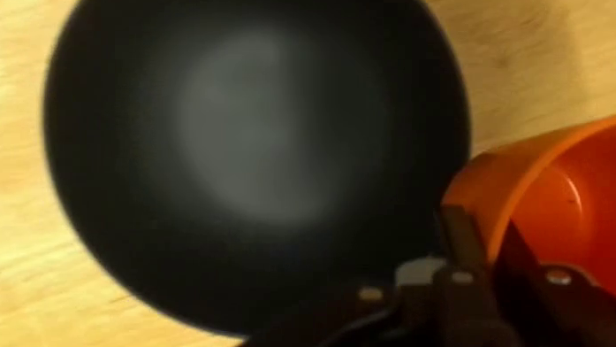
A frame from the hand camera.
From where this photo was taken, how far away is the surface at 578,78? (Unit: centimetres) Just the number. Answer: 31.4
In this picture, how far from the camera is the bowl at 259,127? (Unit: centimetres) Just the number. Answer: 32.6
Work out how far the surface at 353,155 is from the camera's viewpoint. (Unit: centimetres) Just the number. Answer: 32.4
